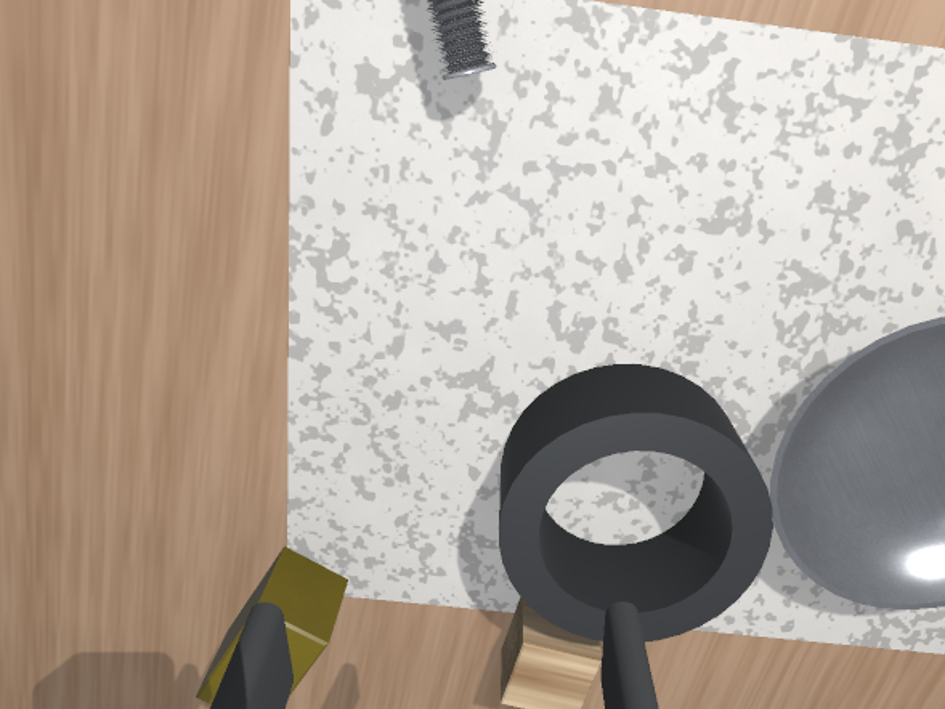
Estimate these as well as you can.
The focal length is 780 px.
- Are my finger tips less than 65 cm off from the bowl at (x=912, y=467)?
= yes
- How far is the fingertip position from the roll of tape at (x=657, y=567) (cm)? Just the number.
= 22.6
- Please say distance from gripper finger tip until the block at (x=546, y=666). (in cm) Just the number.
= 22.9
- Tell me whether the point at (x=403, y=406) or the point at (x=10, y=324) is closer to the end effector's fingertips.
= point at (x=403, y=406)
